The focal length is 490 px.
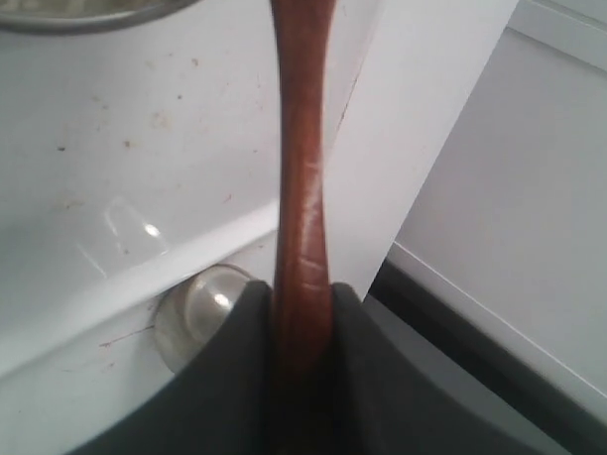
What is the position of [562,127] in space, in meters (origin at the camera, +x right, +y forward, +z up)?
(0.427, 0.810, 0.166)

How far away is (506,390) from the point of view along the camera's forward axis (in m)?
1.13

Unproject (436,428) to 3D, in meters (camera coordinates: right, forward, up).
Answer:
(0.017, 0.065, -0.026)

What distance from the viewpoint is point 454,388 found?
1121mm

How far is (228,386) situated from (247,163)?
225 mm

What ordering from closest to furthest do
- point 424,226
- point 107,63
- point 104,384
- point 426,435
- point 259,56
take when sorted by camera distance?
point 426,435 < point 107,63 < point 259,56 < point 104,384 < point 424,226

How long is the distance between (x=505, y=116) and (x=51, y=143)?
0.83m

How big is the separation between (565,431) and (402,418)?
1.21 metres

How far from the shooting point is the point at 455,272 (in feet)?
3.61

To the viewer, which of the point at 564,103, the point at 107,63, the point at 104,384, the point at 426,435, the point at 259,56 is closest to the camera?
the point at 426,435

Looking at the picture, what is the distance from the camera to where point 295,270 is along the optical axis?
94 mm

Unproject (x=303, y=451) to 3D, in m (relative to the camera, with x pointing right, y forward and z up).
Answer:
(0.000, 0.094, -0.042)

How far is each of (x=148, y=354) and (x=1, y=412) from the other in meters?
0.09

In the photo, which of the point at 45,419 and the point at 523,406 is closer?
the point at 45,419

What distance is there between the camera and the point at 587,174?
82.5 cm

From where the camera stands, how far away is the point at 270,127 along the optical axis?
291 mm

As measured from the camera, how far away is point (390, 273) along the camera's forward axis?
1224 millimetres

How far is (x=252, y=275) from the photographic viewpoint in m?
0.38

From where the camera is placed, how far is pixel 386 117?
421 mm

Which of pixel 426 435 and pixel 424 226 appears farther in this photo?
pixel 424 226

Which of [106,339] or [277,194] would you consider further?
[277,194]

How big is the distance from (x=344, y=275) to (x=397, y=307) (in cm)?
72.4

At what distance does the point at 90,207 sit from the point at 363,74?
21.3 cm
